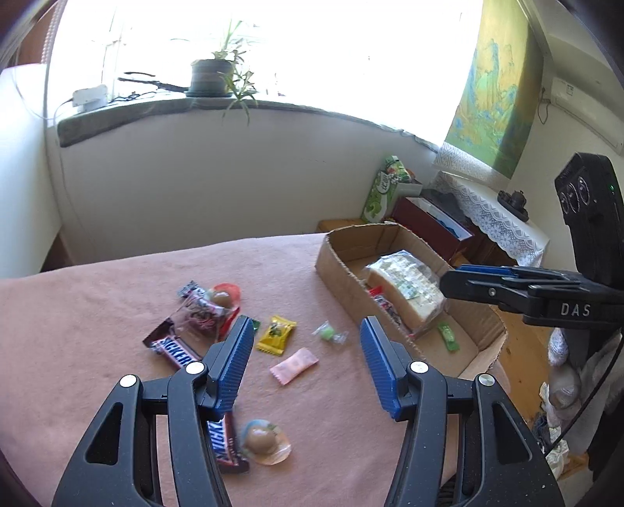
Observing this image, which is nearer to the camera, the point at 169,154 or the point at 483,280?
the point at 483,280

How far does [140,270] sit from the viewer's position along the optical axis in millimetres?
269

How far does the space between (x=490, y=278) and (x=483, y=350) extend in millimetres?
234

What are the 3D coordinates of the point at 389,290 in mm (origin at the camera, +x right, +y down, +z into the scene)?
(106, 40, 298)

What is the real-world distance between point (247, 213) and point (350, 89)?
1232 millimetres

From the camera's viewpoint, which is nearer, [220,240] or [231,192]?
[231,192]

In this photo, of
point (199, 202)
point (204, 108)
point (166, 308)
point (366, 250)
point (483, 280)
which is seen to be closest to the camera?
point (483, 280)

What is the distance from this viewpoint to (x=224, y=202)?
2.309ft

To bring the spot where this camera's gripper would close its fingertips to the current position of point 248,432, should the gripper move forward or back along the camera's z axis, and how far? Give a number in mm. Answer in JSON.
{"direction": "forward", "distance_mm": 23}

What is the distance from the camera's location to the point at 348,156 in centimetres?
80.8

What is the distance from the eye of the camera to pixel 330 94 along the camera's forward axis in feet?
4.21

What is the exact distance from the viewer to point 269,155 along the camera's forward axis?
0.67m

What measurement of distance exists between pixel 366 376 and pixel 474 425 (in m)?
0.20

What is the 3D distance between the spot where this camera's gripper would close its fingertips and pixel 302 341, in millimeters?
133

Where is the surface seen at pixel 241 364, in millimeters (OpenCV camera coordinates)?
(-29, 46, 95)

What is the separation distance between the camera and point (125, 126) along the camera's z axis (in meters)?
0.41

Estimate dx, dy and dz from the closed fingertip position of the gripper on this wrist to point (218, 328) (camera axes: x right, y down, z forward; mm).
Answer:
(-87, 33, 87)

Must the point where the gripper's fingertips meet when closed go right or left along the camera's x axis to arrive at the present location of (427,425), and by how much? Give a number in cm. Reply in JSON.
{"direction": "right", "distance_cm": 3.4}

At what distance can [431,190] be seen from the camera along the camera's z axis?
1059 mm

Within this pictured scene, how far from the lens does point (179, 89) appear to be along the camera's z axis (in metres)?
0.67

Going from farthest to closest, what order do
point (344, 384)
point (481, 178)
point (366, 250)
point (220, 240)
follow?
point (481, 178), point (220, 240), point (366, 250), point (344, 384)

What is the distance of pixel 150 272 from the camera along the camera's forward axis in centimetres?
27.3

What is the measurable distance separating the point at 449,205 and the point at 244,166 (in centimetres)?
94.5

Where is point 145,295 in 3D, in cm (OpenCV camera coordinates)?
(-20.0, 4.4, 24.4)

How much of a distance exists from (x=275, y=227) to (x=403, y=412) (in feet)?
2.75

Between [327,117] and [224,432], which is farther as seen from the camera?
[327,117]

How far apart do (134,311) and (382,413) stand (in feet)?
0.96
